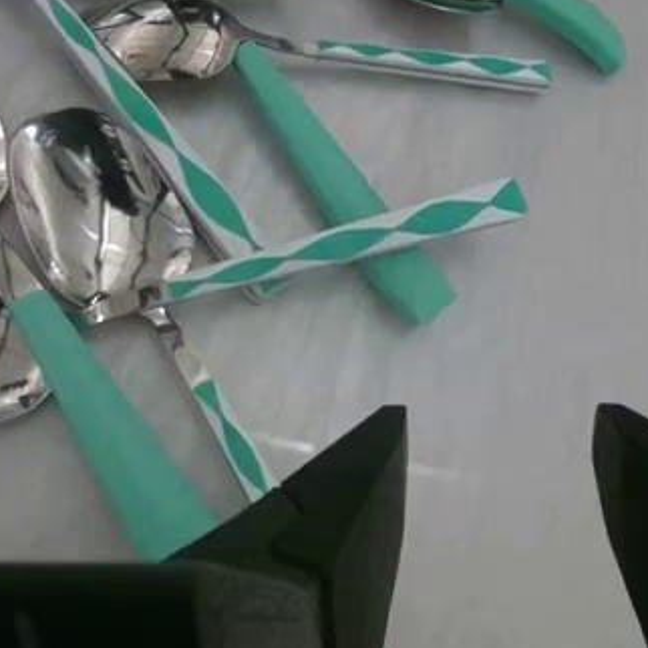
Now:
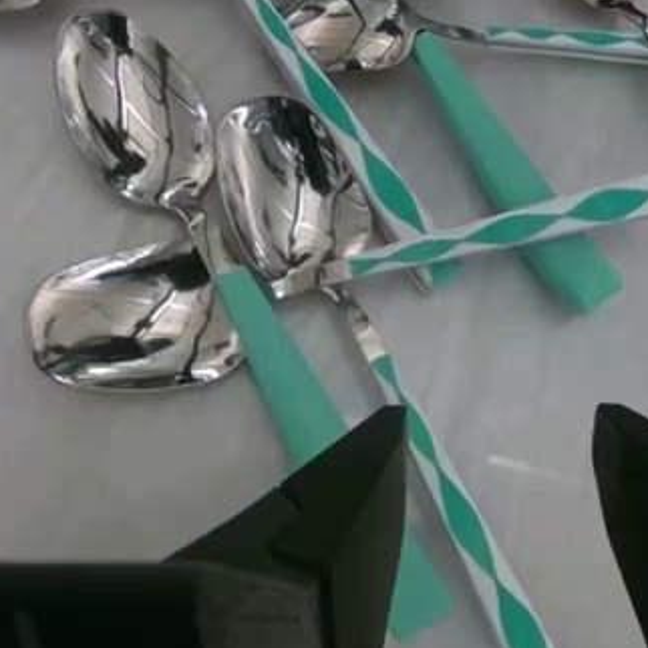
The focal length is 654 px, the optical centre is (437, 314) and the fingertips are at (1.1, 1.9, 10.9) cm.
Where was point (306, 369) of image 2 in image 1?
[125, 401]
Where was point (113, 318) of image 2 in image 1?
out of view
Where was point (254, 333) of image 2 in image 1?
[61, 365]
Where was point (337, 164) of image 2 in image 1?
[147, 180]
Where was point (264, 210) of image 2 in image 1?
[64, 231]
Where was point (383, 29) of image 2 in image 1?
[205, 38]
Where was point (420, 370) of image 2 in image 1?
[250, 395]
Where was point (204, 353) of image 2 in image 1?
out of view
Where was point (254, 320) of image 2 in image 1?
[60, 351]
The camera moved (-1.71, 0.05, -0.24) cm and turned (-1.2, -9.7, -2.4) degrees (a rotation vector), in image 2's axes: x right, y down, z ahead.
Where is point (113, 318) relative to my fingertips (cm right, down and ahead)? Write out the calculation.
Same point in image 1: out of view, so can't triangulate
Estimated depth ≈ 16.8 cm
Right of the camera = (x − centre x) × depth ÷ focal length = (113 − 437) × 16.8 ÷ 654 = -8.3 cm
Down from the camera = (y − centre y) × depth ÷ focal length = (318 − 314) × 16.8 ÷ 654 = 0.1 cm
Offset = (right, down, depth) − fingertips = (-8.3, 0.1, 16.8) − (1.1, 1.9, 10.9) = (-9.4, -1.8, 5.9) cm
Between the fingers? no
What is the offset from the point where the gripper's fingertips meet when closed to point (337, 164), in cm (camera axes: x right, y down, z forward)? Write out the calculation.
Same point in image 1: (147, 180)
Lens distortion: small
Corrected for the turn = (147, 180) rotated by (1.2, 9.7, 2.4) degrees = (276, 164)
Shift in x = 276 − 337 = -61 px
Pixels from centre = 276 − 437 = -161 px
Depth = (focal length × move right − pixels from centre × move ahead) ÷ shift = (654 × (-1.71) − (-161) × (-0.24)) ÷ (-61) = (-1118.34 − 38.64) ÷ (-61) = -1156.98 ÷ (-61) = 19.0 cm
Right of the camera = (x − centre x) × depth ÷ focal length = (337 − 437) × 19.0 ÷ 654 = -2.9 cm
Down from the camera = (y − centre y) × depth ÷ focal length = (164 − 314) × 19.0 ÷ 654 = -4.4 cm
Offset = (right, down, depth) − fingertips = (-2.9, -4.4, 19.0) − (1.1, 1.9, 10.9) = (-4.0, -6.3, 8.1) cm
Between the fingers? no
